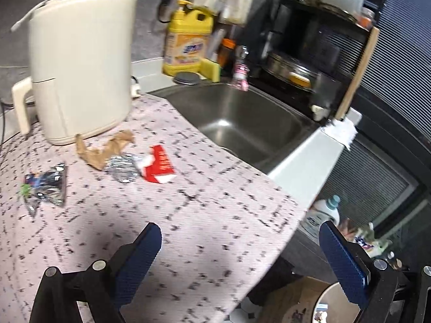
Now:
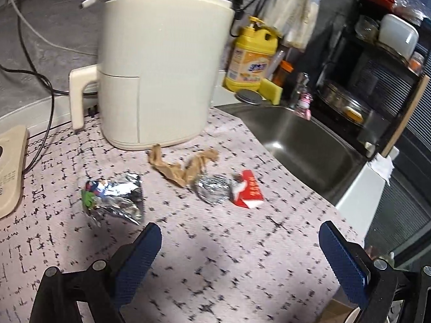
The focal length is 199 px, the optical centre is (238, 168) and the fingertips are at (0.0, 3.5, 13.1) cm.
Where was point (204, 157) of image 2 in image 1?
[118, 139]
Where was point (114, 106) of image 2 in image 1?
[44, 108]
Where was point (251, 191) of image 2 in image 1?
[161, 165]
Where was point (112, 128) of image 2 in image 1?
[46, 128]
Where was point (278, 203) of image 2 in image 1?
[194, 176]
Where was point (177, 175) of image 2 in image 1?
[94, 159]
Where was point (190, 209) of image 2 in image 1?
[105, 189]
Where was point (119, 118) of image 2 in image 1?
[50, 117]
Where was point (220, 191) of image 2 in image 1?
[126, 168]
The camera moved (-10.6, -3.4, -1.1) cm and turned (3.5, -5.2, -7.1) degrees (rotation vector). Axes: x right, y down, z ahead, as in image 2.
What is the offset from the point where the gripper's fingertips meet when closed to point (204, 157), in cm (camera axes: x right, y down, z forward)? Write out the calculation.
In image 1: (118, 139)
Lens distortion: too large to triangulate
Estimated depth: about 29.2 cm
Right of the camera = (x - centre x) * depth / focal length = (204 - 238) * 29.2 / 199 = -5.0 cm
Down from the camera = (y - centre y) * depth / focal length = (157 - 168) * 29.2 / 199 = -1.6 cm
Offset = (right, down, depth) - fingertips = (-5.0, -1.6, 29.2) - (0.0, 3.5, 13.1) = (-5.0, -5.1, 16.1) cm
Between the fingers? no
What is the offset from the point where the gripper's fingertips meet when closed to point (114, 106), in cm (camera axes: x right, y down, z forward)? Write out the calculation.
In image 1: (44, 108)
Lens distortion: too large to triangulate
Estimated depth: about 23.7 cm
Right of the camera: about -17.9 cm
Down from the camera: about -8.9 cm
Offset = (right, down, depth) - fingertips = (-17.9, -8.9, 23.7) - (0.0, 3.5, 13.1) = (-17.9, -12.4, 10.6) cm
Between the fingers? no
